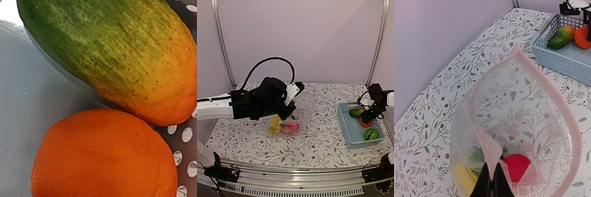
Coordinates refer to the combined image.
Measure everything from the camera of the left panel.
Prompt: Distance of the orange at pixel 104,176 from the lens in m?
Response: 0.093 meters

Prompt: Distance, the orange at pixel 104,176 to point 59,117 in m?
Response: 0.066 meters

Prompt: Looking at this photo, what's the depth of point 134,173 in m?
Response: 0.095 meters

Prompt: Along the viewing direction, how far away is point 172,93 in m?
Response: 0.112 meters

